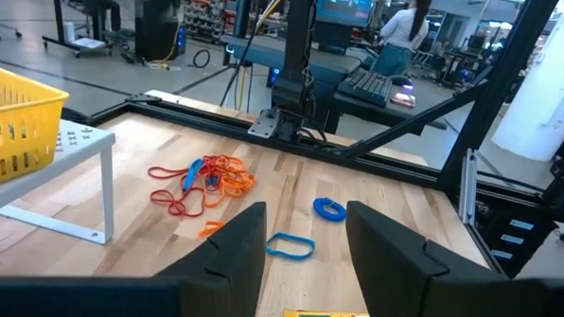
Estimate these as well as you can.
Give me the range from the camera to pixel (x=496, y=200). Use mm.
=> 634 mm.
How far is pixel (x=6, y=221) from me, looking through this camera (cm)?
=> 35.1 cm.
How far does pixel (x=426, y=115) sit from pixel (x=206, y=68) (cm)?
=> 453.2 cm.
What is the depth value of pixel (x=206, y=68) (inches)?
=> 184.7 in.
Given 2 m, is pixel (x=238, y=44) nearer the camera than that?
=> Yes.
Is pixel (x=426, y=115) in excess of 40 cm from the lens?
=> Yes.
